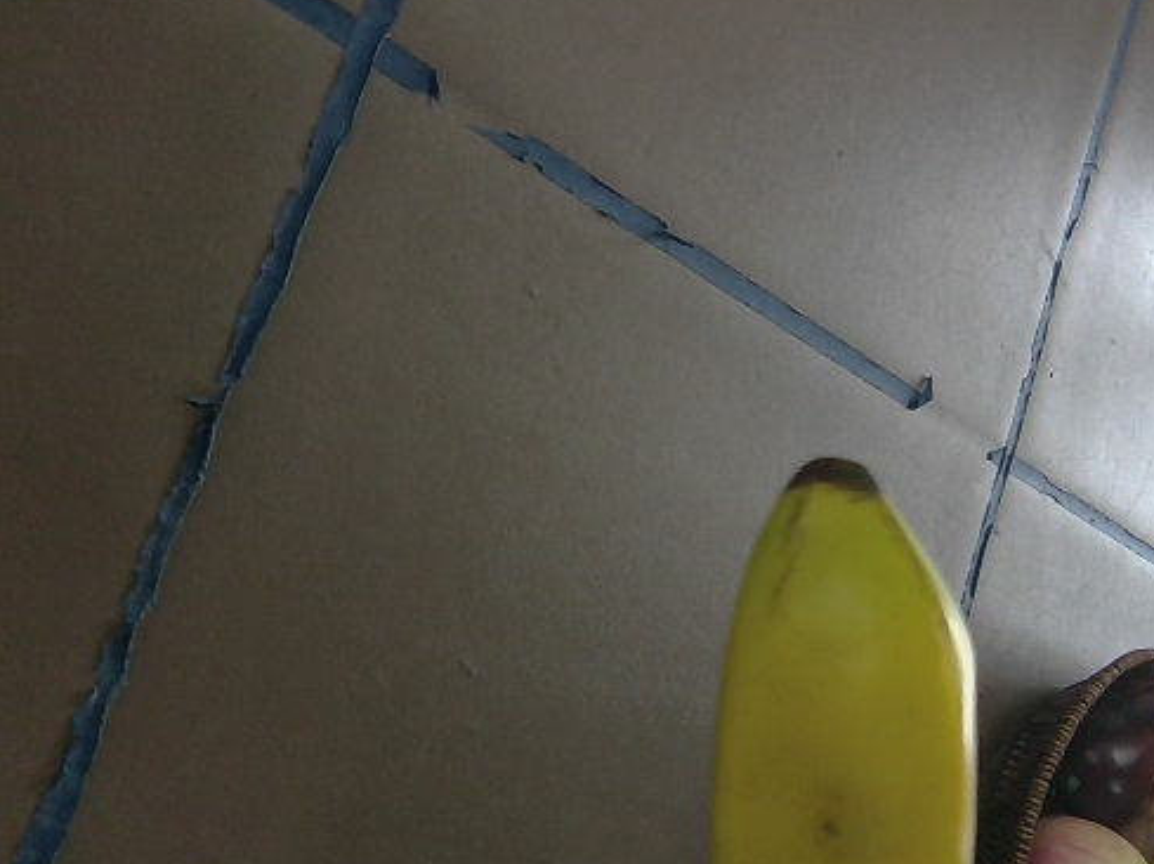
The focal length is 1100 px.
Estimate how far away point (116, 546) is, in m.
0.280
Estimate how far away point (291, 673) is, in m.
0.316
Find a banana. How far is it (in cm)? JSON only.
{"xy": [843, 836], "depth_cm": 13.0}
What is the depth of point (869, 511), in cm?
14.3
